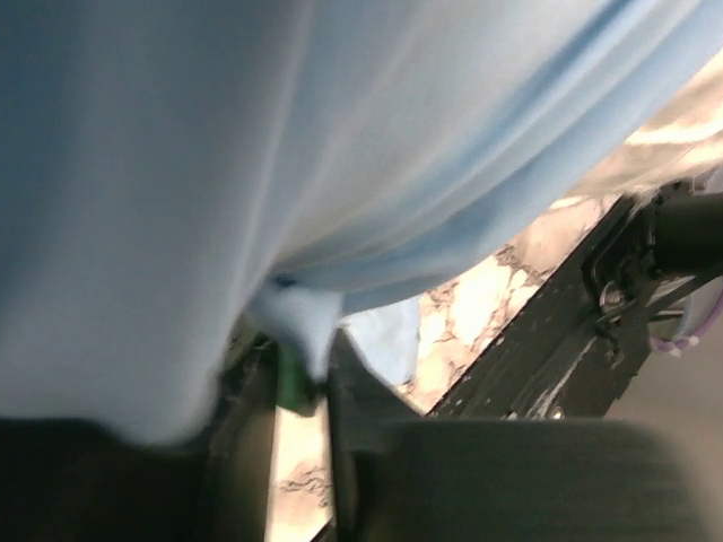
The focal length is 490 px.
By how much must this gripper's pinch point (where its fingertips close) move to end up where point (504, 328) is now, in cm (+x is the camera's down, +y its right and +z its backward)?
(1.4, 10.3, -15.4)

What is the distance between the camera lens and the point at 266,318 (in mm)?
114

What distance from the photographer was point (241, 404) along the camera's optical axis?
0.084m

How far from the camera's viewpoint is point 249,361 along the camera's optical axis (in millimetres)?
110

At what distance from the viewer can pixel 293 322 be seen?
0.115 metres

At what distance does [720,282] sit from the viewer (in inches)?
19.73

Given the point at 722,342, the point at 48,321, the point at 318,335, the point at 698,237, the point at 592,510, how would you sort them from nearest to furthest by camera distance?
the point at 592,510 < the point at 48,321 < the point at 318,335 < the point at 698,237 < the point at 722,342

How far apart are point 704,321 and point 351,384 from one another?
0.500m

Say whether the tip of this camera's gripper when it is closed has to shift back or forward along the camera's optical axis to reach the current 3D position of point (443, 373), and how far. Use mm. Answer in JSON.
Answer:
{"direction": "forward", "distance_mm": 120}

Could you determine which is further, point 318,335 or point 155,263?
point 318,335

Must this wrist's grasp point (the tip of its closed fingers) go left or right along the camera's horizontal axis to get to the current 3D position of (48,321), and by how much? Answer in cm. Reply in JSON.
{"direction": "left", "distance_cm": 3.1}

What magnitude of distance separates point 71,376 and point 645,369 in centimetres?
44.0

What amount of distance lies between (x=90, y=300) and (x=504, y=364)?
0.267 m

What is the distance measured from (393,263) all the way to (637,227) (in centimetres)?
33.0

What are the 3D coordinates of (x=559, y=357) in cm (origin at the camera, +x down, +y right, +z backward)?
(5.8, 13.2, -33.5)

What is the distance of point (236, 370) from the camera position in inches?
4.06

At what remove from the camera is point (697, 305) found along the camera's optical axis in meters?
0.468

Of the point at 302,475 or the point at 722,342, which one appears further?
the point at 722,342

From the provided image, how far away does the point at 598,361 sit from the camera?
1.192ft

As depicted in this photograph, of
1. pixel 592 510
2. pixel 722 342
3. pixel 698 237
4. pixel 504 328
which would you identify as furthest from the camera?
pixel 722 342

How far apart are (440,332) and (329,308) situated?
0.502 feet

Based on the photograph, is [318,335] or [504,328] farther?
[504,328]

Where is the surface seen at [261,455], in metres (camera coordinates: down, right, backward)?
(0.034, -0.018, -0.087)

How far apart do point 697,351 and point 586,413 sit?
20.3 centimetres

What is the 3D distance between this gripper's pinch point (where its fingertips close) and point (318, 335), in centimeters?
3.1

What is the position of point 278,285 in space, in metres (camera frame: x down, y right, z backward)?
(0.003, -0.020, -0.114)

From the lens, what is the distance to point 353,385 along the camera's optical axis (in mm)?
96
